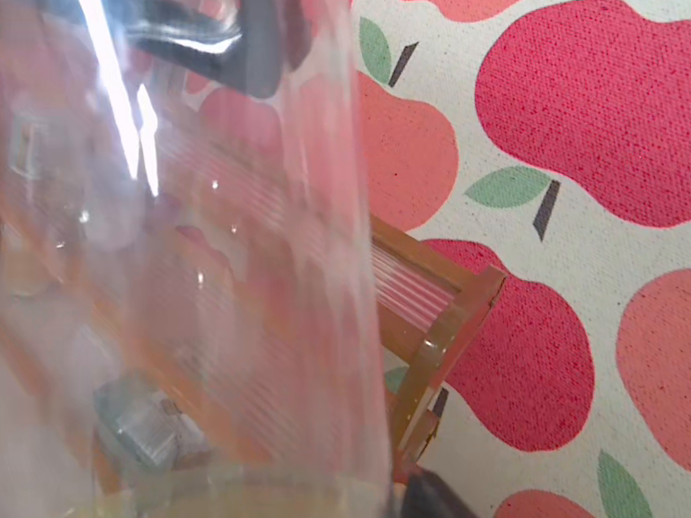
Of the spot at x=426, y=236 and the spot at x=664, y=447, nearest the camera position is the spot at x=664, y=447.
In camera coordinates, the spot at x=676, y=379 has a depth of 0.509 meters.
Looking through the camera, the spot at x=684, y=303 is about 0.497 meters away.
